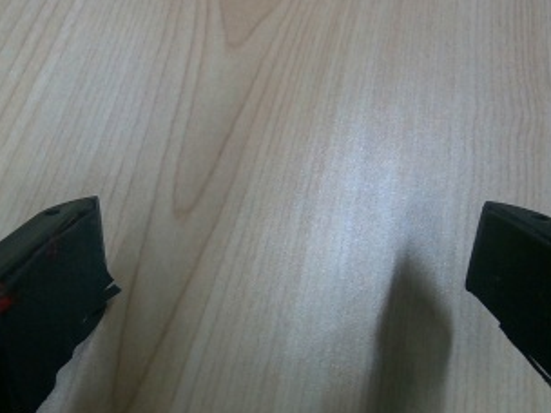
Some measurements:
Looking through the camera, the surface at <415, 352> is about 4 inches away.
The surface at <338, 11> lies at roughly 5 inches from the camera.
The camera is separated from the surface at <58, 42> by 5 inches.
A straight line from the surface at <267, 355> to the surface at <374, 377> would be 1 inch long.
